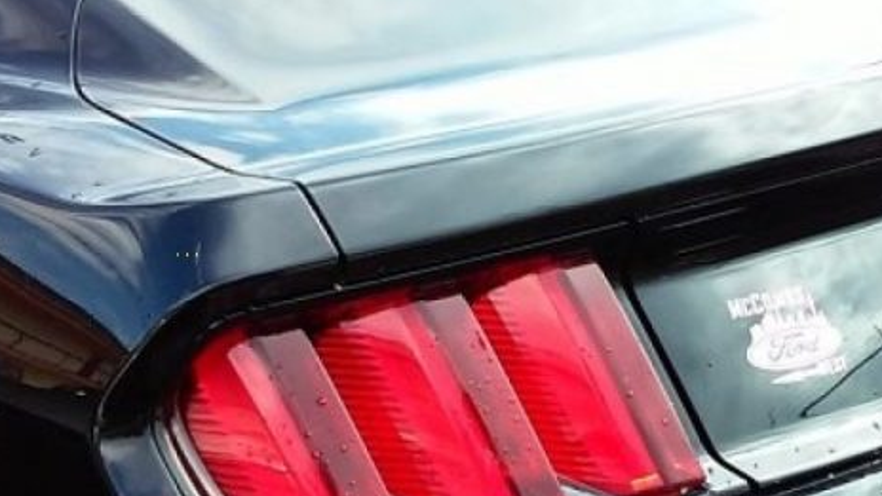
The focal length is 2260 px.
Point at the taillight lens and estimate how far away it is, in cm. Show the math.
Position in the image: (434, 415)
Opposite edges: (187, 445), (662, 388)
Size in pixels = sqrt((662 - 187)^2 + (445 - 388)^2) = 478 px
Actual size: about 41.8 cm
Depth = focal length * actual size / size in pixels = 2260 * 41.8 / 478 = 197.6 cm
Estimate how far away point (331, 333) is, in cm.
195.6
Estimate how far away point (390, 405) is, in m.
1.964
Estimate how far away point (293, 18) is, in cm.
224.4
